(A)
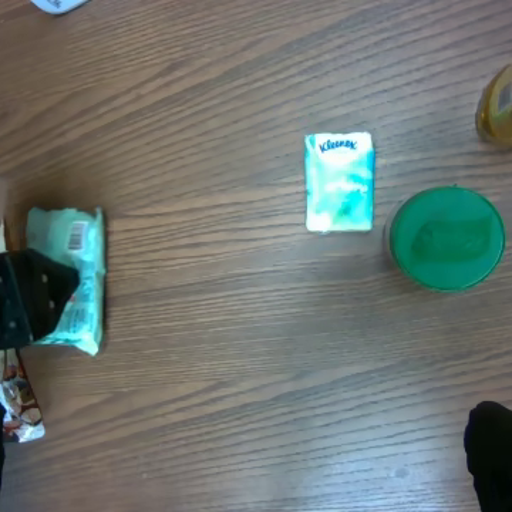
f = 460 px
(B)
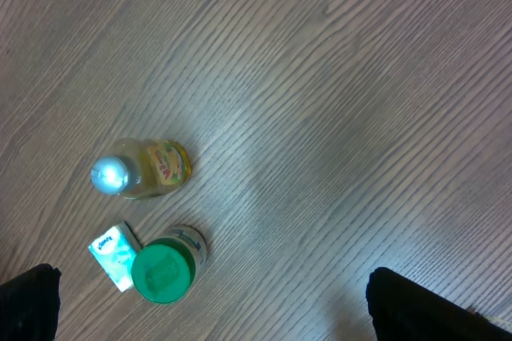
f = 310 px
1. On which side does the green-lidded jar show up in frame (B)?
Left.
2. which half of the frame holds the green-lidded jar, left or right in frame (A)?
Right.
